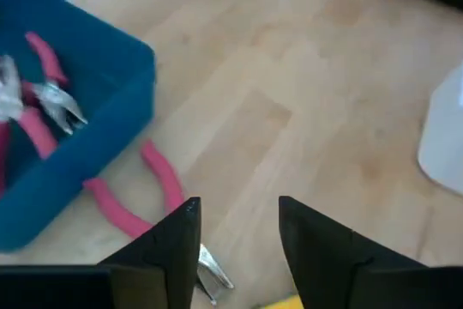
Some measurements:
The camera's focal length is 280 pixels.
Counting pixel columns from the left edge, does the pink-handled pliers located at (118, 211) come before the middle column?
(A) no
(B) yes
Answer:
B
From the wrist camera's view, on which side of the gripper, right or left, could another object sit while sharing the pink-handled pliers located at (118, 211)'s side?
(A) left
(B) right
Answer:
A
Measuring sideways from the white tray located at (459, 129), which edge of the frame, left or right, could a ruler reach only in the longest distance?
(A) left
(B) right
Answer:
A
